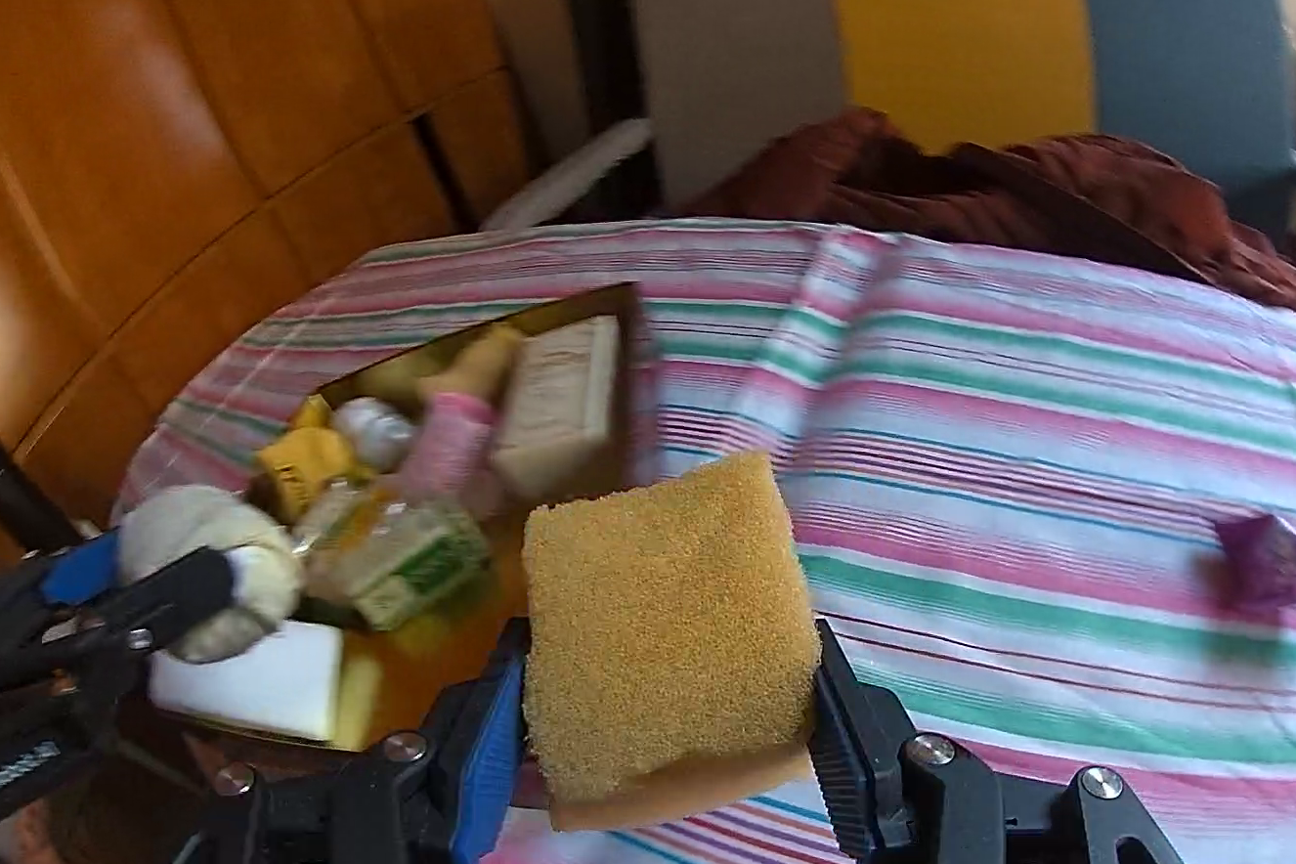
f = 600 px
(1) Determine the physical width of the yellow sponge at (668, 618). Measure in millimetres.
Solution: 52 millimetres
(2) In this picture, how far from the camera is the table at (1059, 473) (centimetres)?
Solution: 24.0 centimetres
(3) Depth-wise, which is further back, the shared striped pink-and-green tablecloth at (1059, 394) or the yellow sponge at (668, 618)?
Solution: The shared striped pink-and-green tablecloth
